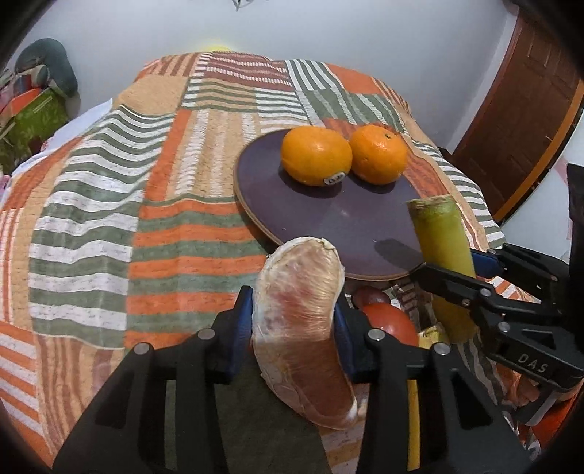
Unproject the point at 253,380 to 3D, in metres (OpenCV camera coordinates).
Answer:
(-0.022, 0.080, 0.104)

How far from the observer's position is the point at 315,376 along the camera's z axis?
9.0 cm

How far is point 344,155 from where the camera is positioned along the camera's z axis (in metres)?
0.173

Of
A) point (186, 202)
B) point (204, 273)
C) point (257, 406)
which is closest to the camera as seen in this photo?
point (257, 406)

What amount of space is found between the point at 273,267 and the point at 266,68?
1.515ft

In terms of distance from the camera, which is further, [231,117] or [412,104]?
[412,104]

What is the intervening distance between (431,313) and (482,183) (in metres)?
2.043

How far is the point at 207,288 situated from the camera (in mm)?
129

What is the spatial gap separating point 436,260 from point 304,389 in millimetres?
106

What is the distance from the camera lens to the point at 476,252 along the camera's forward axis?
12.4cm

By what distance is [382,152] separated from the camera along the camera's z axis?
19.3cm

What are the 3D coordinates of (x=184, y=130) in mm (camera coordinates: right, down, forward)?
(-127, -122, 219)

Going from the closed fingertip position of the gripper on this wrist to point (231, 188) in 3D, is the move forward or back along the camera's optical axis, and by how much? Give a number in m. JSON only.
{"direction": "forward", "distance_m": 0.051}

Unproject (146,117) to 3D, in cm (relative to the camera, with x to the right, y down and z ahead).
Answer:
(-20.0, -16.0, 22.6)

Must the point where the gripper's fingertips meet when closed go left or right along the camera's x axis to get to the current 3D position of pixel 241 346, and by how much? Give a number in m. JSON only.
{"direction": "left", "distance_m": 0.021}

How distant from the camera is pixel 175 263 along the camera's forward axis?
0.133 m

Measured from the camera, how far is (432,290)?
0.386 feet

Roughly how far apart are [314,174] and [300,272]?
0.099m

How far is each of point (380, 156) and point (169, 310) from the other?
214 mm

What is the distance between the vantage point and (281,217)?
0.542ft

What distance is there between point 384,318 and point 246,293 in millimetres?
73

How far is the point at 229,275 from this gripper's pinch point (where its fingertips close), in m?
0.042

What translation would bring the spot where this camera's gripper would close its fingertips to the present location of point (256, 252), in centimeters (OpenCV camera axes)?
(-2.5, -2.3, 2.2)

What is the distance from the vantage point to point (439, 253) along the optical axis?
11.7 centimetres

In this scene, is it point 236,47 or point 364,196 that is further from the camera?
point 236,47

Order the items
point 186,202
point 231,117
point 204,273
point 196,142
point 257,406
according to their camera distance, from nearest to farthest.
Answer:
point 257,406 → point 204,273 → point 186,202 → point 196,142 → point 231,117
